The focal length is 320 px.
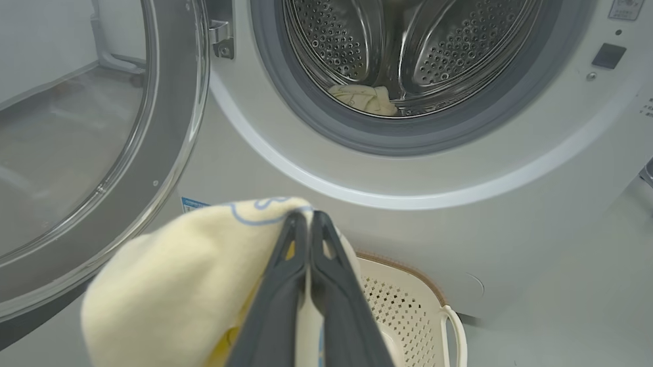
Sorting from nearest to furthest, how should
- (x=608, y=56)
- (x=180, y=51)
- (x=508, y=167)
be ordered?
(x=180, y=51)
(x=608, y=56)
(x=508, y=167)

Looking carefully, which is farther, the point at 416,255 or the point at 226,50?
the point at 416,255

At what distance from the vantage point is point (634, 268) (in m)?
0.769

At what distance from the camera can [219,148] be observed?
456 millimetres

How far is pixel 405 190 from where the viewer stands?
460 mm

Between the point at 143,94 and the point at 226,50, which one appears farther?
the point at 226,50

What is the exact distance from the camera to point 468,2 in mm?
595

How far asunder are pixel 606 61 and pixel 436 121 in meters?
0.171

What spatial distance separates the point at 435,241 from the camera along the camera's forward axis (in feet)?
1.597

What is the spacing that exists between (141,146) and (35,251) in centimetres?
11.2

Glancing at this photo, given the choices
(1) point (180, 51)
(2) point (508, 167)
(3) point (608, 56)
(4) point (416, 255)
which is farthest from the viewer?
(4) point (416, 255)

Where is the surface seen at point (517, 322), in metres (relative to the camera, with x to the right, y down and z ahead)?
(0.353, 0.259, 0.617)

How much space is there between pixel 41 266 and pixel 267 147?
0.299m

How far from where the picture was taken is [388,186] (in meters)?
0.462

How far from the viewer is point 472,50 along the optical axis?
0.649 m

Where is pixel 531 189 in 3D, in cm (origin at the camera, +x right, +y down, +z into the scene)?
(24.5, 0.7, 39.7)

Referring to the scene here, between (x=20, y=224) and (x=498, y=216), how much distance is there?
50.2 cm

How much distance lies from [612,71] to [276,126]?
37.2cm

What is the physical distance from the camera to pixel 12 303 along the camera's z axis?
0.152 meters

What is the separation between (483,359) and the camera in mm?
557

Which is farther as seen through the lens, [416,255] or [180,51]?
[416,255]

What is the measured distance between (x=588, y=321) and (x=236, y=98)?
2.515 feet

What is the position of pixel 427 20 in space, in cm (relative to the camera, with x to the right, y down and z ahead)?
(19.6, -31.6, 62.1)
